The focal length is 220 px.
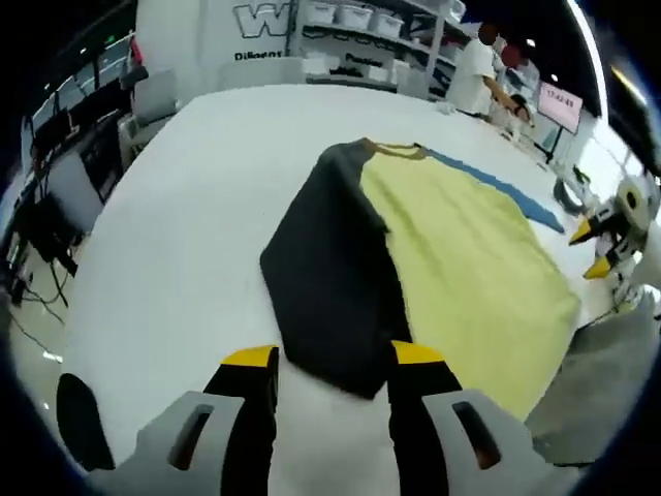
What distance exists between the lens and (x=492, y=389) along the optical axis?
0.386ft

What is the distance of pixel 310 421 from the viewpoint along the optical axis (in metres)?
0.103

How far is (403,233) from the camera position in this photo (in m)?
0.210

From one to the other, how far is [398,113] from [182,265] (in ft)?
2.288

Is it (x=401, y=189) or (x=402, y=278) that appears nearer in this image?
(x=402, y=278)

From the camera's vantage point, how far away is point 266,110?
0.453m

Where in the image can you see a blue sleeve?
[496, 186]

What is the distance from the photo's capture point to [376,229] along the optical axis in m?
0.188

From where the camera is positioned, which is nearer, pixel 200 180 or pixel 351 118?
pixel 200 180

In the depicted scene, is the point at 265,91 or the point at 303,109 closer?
the point at 303,109

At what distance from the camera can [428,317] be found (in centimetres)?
15.7

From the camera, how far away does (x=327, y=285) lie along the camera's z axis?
16.1 centimetres

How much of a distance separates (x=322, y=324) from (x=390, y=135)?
0.412 metres

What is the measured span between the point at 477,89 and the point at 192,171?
1.723 meters

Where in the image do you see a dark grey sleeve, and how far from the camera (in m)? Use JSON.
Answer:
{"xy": [331, 274], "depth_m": 0.169}

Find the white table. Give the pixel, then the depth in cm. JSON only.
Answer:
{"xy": [176, 207], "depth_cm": 20.1}

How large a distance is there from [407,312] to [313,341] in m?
0.074

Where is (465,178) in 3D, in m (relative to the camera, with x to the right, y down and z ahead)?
(0.234, -0.124, 0.330)

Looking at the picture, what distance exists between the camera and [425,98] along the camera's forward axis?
1.795m

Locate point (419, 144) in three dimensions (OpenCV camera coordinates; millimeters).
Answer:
(180, -220, 406)

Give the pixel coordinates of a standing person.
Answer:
(477, 73)
